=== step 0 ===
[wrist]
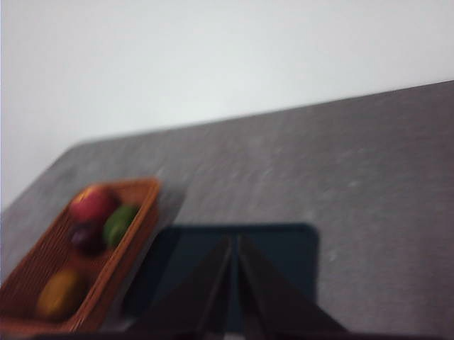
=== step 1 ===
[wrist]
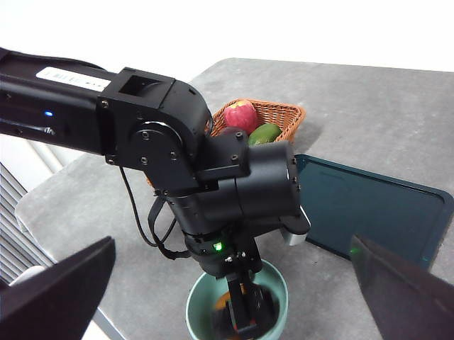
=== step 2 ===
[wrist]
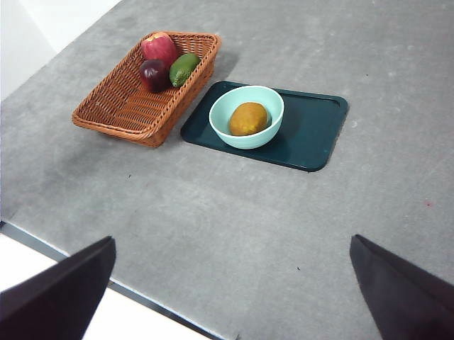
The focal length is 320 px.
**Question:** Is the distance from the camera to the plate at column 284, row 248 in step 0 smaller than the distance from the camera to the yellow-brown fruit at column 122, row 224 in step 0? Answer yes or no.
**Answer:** yes

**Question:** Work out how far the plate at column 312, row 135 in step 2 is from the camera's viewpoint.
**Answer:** ~20.5 inches

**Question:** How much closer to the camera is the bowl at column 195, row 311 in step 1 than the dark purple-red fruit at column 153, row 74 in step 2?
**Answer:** 9.4 inches

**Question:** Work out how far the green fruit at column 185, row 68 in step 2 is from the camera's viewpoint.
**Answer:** ~24.2 inches

